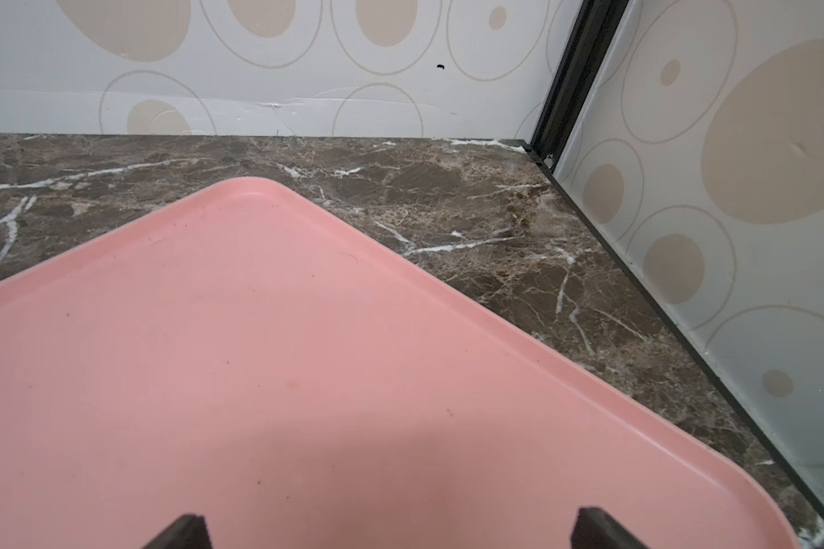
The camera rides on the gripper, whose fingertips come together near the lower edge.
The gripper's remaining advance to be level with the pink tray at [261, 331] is 12.8 centimeters.
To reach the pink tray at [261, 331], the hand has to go left.
